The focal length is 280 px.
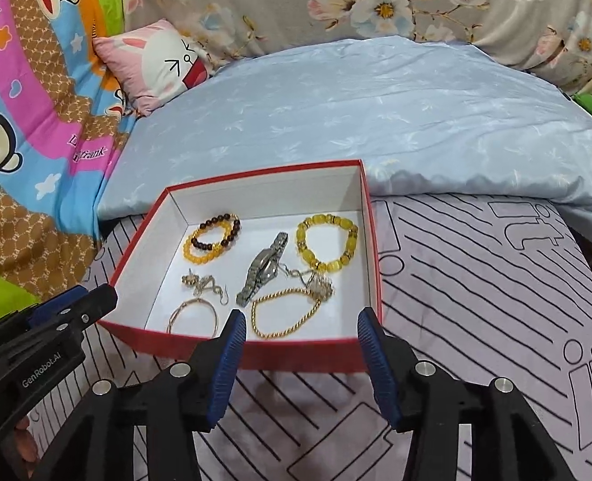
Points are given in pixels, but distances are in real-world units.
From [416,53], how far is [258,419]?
95.7 cm

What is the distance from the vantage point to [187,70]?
770 millimetres

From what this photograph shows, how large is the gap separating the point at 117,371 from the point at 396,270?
11.51 inches

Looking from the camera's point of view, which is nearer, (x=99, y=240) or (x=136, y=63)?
(x=99, y=240)

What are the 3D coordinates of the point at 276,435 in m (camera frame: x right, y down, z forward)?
(-0.015, 0.139, 0.163)

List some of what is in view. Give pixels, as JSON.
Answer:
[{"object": "chain bracelet", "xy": [287, 311]}]

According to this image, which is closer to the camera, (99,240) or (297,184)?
(297,184)

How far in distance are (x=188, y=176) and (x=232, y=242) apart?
13.6 centimetres

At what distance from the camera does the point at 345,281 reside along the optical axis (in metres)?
0.243

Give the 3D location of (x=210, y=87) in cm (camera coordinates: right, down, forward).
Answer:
(-26.6, -47.4, 73.6)

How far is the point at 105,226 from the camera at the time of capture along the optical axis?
395 mm

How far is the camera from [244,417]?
17.5cm

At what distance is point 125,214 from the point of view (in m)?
0.377

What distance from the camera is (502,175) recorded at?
260 mm

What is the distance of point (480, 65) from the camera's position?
608mm

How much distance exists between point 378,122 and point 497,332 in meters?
0.321

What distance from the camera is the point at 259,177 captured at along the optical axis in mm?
287

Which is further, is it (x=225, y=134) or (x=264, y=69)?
(x=264, y=69)
